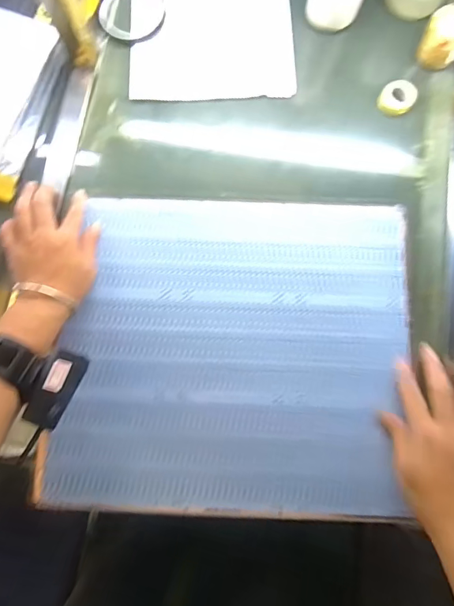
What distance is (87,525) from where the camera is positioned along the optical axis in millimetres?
945

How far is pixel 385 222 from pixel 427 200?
6.3 cm

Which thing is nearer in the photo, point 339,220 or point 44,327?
point 44,327

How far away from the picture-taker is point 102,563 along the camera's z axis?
91.0cm

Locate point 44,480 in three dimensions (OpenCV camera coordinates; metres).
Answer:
(-0.195, 0.187, 0.474)

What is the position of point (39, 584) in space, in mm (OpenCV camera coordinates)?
(-359, 532, 870)

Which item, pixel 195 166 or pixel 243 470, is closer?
pixel 243 470

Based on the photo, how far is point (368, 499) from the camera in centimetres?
47.2

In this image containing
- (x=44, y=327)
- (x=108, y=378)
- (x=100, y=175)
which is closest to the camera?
(x=44, y=327)

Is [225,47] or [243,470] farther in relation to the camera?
[225,47]

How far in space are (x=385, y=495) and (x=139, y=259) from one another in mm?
365

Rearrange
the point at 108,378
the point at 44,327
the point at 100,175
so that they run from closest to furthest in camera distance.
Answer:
the point at 44,327, the point at 108,378, the point at 100,175

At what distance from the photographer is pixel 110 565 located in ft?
2.967

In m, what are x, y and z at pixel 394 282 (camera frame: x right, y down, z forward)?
(0.195, -0.025, 0.505)

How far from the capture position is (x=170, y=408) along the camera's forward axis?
1.598 ft

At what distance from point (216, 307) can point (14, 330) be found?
0.699ft

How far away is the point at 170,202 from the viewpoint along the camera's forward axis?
51.4cm

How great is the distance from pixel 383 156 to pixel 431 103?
0.104 metres

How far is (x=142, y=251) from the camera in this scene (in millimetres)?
505

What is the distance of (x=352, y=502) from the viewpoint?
47.5cm

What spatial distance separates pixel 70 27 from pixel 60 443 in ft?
1.532

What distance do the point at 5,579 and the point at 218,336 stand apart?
0.701 metres

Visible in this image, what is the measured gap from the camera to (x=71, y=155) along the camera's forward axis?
20.60 inches
